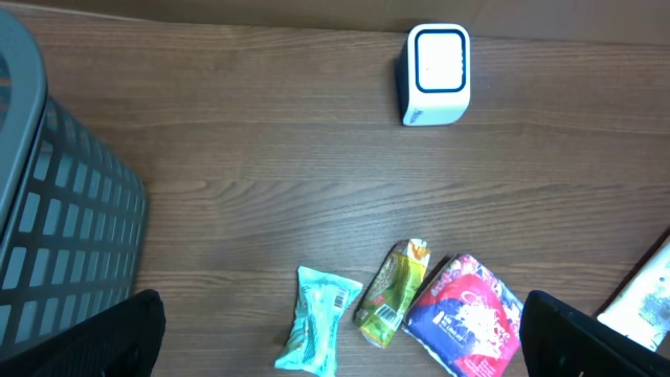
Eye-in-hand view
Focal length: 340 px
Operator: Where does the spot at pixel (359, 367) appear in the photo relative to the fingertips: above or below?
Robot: below
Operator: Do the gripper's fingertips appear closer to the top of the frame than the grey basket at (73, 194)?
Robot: no
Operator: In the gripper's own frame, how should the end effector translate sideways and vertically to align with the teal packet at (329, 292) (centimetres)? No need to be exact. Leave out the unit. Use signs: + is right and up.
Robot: [-1, -23]
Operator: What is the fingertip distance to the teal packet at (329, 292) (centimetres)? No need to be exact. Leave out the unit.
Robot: 35
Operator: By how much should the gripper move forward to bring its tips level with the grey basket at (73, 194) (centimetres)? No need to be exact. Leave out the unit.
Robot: 17
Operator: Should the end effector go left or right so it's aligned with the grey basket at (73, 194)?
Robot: left
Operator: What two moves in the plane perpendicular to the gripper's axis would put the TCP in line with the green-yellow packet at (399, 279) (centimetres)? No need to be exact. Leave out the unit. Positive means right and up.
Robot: [8, -21]
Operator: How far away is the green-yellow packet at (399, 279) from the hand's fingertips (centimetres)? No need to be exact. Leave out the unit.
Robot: 35
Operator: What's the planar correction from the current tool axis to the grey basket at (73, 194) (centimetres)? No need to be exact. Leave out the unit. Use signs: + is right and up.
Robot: [-21, -5]
